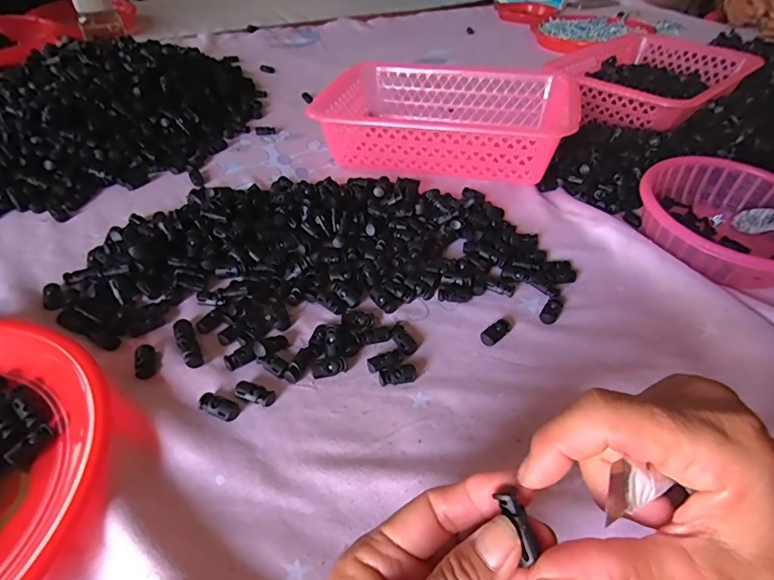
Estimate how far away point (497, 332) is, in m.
0.377
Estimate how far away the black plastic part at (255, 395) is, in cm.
33.4
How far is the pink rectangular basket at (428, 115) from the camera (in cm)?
60.4
